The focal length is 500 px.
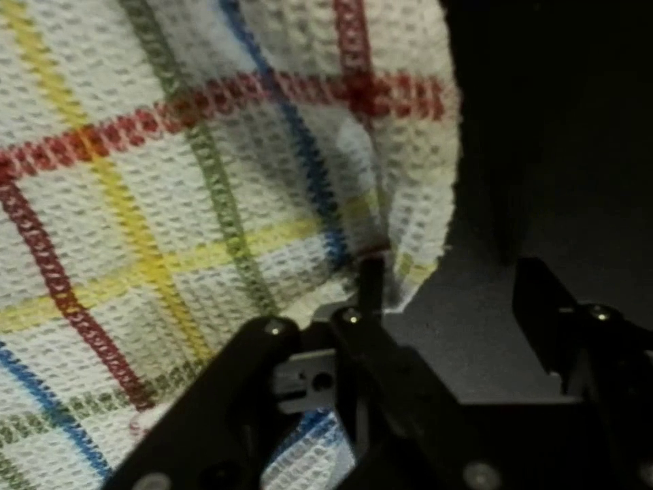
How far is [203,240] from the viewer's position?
14.7cm

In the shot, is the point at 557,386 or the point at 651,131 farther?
the point at 557,386

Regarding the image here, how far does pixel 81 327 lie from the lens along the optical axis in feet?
0.51

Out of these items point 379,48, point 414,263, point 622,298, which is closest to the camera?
point 379,48

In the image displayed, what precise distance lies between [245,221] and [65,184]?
4.7cm

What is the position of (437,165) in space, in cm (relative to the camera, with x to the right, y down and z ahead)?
(2.8, -2.0, 12.6)

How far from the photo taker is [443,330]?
0.18 m

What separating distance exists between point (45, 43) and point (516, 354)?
175 mm

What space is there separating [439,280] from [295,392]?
74 mm

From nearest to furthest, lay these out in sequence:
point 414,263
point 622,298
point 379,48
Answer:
point 379,48, point 414,263, point 622,298

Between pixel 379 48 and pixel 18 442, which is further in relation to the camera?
pixel 18 442

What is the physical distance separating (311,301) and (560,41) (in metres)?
0.11

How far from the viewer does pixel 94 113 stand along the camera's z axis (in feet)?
0.42

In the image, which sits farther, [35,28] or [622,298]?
[622,298]

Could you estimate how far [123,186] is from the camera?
0.14 meters

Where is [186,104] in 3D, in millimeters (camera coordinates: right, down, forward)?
(-36, -36, 130)

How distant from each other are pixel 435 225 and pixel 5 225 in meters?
0.11

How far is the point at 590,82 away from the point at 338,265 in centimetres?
9.3

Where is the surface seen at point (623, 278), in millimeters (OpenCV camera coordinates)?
(107, 12, 173)

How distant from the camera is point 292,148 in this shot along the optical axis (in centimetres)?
13.6

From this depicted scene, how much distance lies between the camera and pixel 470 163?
0.498 ft

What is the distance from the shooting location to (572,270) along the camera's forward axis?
170mm

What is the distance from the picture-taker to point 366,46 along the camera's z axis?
4.36 inches
